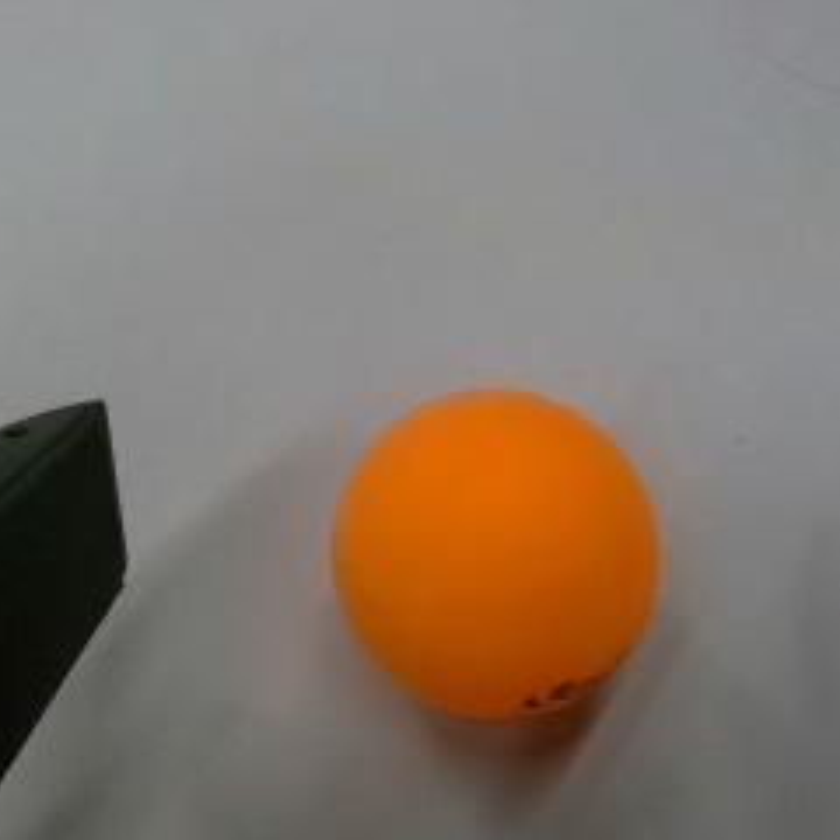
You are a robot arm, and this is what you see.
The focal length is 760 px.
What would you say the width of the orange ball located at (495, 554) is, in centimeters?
Roughly 3.8cm.
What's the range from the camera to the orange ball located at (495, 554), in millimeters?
Roughly 81mm.
